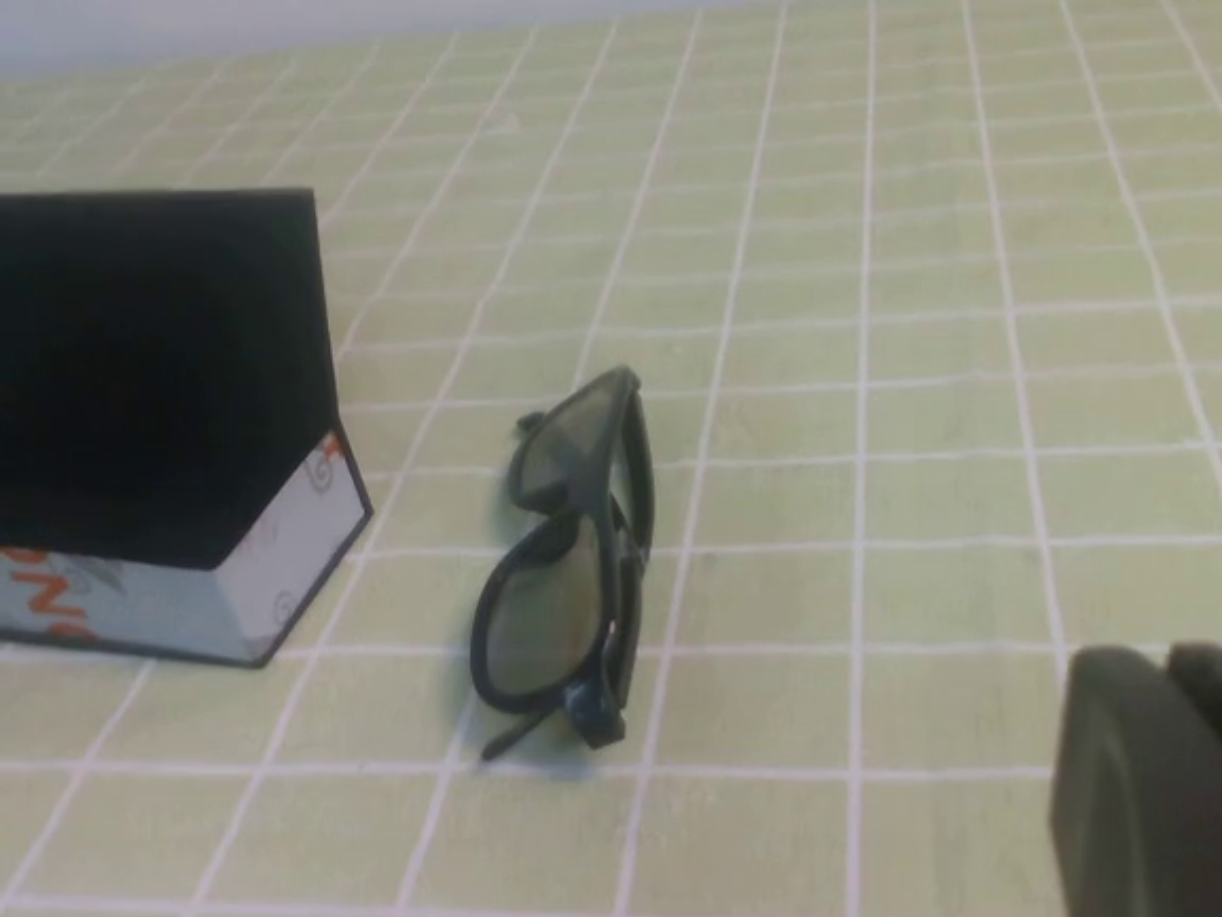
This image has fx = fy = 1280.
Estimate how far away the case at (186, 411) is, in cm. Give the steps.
True span ≈ 12.8 cm
Opposite edges: (186, 193), (186, 657)
Apparent span = 657 - 193 = 464 px
Distance from the camera = focal length * true span / apparent span = 1280 * 12.8 / 464 = 35.3 cm
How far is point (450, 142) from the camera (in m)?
0.649
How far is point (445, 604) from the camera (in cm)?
36.1
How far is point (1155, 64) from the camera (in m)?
0.598
